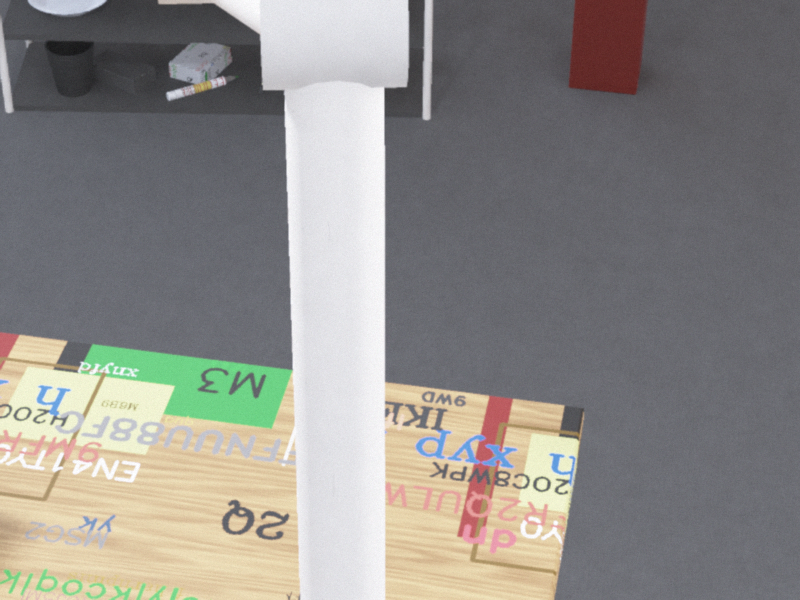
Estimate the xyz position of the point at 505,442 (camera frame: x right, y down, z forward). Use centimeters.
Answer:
(7.7, 10.4, 142.1)

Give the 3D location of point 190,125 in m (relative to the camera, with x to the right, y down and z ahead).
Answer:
(-0.358, -0.298, 3.311)

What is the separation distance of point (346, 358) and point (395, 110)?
8.288ft

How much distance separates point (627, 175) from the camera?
320.6 cm

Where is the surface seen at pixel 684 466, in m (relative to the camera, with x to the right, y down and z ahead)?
(0.390, 0.228, 2.655)

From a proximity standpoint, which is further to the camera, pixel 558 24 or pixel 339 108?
pixel 558 24

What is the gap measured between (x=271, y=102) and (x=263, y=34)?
262.1 centimetres

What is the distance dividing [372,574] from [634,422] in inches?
73.02

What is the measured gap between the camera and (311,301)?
82.1cm

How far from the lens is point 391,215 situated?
3110 millimetres

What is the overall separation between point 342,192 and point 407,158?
2.456 meters

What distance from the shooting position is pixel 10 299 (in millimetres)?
2931

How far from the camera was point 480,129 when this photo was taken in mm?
3310

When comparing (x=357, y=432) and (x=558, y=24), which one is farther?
(x=558, y=24)

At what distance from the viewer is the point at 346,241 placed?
0.803m

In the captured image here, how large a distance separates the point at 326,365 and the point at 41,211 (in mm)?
2345

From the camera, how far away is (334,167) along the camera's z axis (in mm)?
784

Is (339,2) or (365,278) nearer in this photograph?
(339,2)

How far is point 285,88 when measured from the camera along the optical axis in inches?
30.33

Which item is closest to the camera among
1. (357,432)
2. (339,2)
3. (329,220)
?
(339,2)

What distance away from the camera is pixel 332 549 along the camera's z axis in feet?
2.911

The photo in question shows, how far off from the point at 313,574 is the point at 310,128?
23.1 cm

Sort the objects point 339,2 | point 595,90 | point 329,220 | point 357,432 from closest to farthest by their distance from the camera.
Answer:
point 339,2
point 329,220
point 357,432
point 595,90
